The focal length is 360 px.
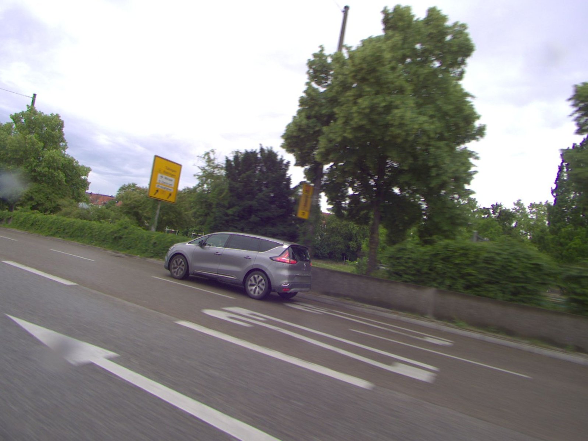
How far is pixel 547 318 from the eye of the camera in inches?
369

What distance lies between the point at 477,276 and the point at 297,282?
5.47 metres

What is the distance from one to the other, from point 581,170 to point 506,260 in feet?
12.8

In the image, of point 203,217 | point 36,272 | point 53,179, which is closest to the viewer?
point 36,272

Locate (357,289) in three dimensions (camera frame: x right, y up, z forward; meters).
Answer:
(1.99, -2.11, 11.55)

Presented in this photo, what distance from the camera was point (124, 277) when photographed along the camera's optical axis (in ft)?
29.8

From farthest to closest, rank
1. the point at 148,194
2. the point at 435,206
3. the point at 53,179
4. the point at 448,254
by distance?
the point at 53,179
the point at 148,194
the point at 435,206
the point at 448,254

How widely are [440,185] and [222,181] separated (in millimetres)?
9246

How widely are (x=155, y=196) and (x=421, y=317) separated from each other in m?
13.1

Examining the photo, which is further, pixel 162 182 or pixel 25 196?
pixel 25 196

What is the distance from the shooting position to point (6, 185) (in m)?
29.2

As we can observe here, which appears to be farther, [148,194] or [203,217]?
[203,217]

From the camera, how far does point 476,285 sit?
11.0 meters

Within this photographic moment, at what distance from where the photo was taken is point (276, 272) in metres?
9.17

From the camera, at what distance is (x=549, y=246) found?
3865 cm

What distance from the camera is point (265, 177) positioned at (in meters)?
15.7

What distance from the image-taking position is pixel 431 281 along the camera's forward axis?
13411 millimetres

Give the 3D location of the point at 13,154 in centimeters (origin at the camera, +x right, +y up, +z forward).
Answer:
(-2130, 484, 2647)

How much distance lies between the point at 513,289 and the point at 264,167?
10.3 m

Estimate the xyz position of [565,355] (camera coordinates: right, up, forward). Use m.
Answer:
(6.10, -2.93, 8.49)

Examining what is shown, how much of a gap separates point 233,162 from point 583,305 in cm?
1307

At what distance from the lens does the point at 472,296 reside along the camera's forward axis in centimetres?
1012
